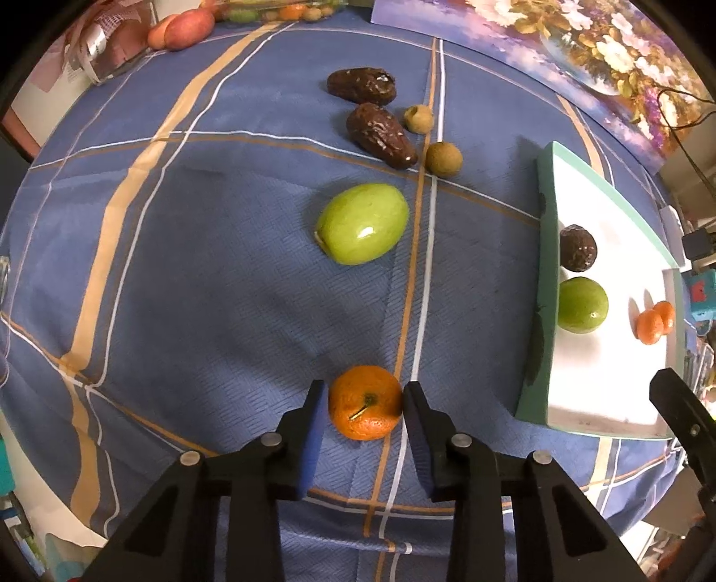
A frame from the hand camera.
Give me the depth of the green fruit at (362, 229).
12.5 centimeters
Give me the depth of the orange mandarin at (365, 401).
11.4 centimeters
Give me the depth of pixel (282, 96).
16.7 centimeters
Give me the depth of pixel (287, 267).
14.9 centimeters
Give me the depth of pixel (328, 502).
12.8 centimeters
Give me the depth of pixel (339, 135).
16.6 centimeters
